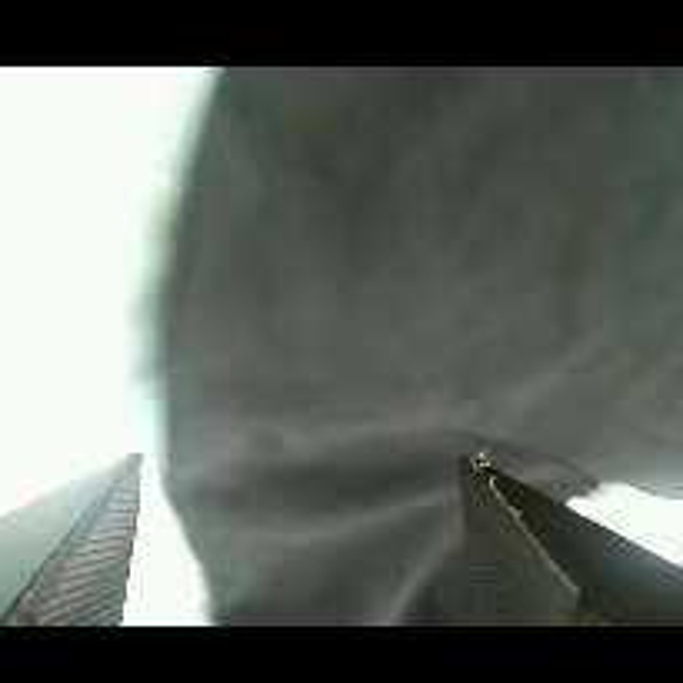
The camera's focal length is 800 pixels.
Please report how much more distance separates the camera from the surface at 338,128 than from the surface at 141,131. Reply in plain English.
The surface at 338,128 is 27 mm farther back.

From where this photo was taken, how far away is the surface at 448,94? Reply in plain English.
195 mm, roughly.

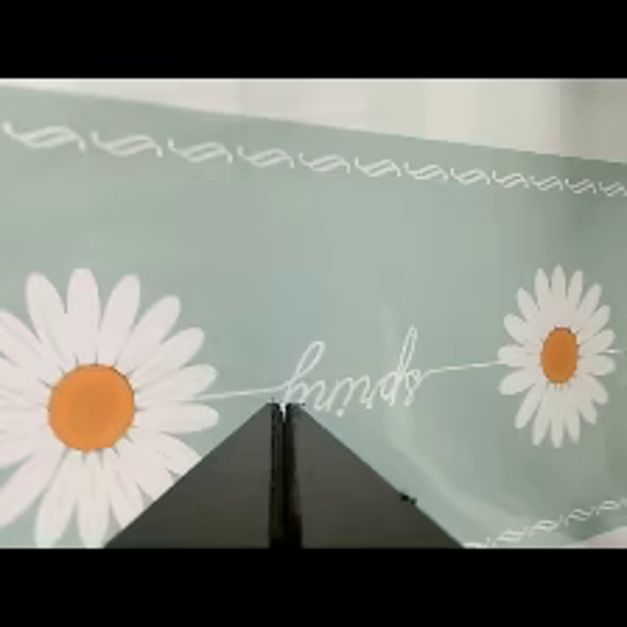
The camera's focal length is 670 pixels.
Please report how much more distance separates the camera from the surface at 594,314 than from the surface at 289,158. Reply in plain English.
The surface at 594,314 is 132 mm farther back.

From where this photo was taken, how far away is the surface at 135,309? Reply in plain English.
304 mm, roughly.

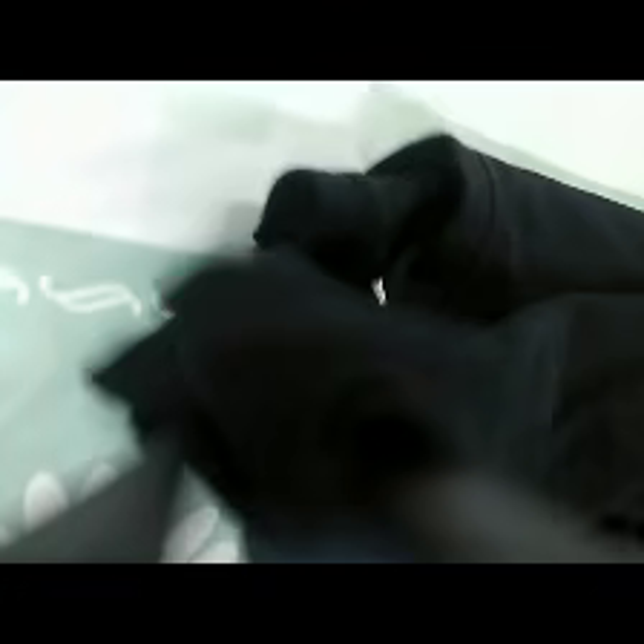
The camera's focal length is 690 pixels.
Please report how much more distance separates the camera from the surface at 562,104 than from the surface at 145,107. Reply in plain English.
The surface at 562,104 is 99 mm farther back.

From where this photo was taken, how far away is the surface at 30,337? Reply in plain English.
207 mm, roughly.

